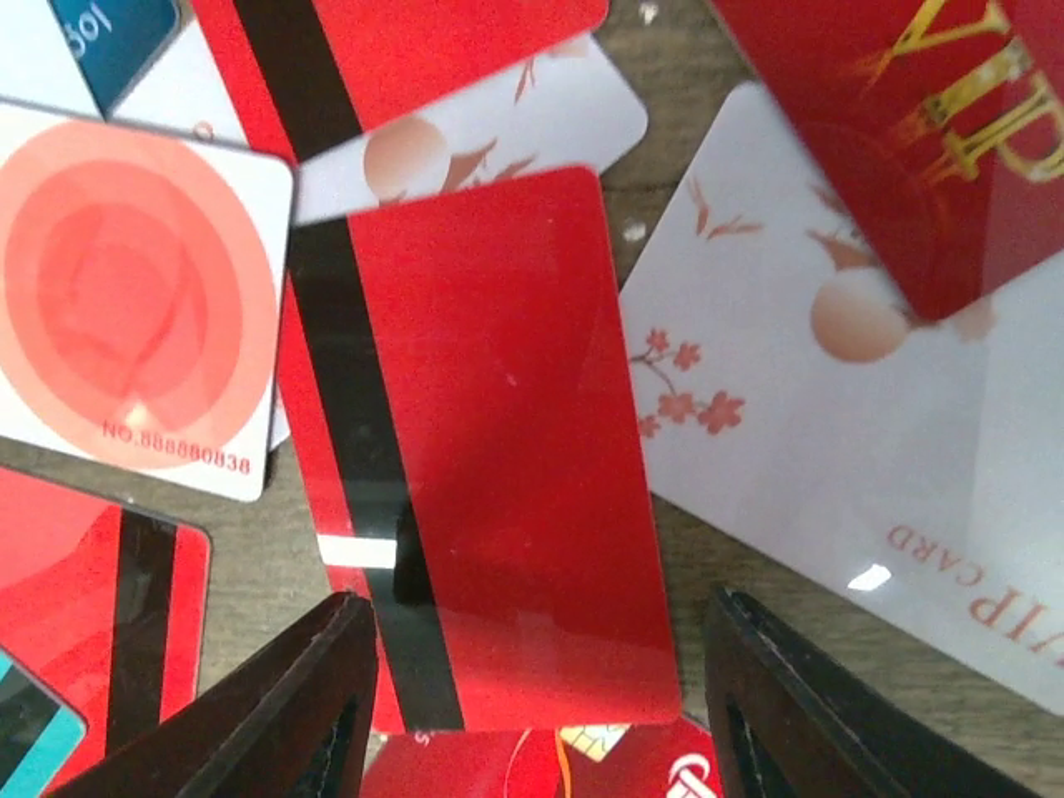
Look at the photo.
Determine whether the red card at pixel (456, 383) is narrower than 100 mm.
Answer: Yes
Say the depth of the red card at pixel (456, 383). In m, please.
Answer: ~0.096 m
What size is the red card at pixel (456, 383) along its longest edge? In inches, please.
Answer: ~3.3 in
